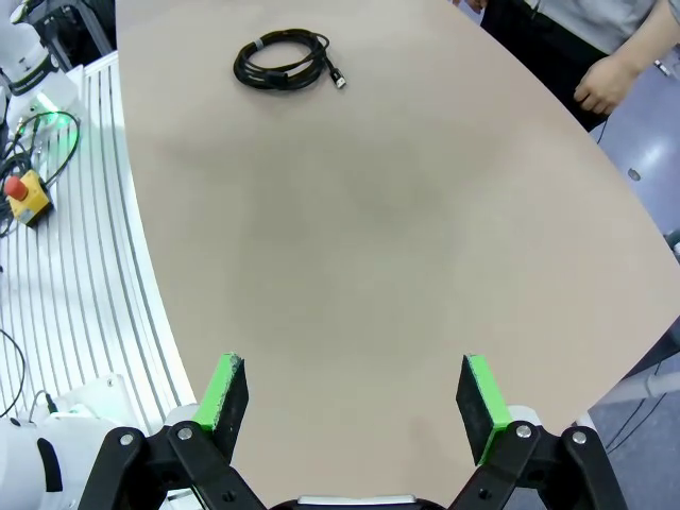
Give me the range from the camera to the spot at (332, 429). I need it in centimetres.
Roughly 32.9 cm.
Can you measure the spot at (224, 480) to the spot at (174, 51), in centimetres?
~66.1 cm
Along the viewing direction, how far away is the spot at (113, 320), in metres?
Somewhere near 0.520 m.
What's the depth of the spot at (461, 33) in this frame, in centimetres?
Maybe 53.5 cm.
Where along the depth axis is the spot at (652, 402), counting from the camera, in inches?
Maybe 43.1 in.
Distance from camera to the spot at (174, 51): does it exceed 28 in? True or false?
false
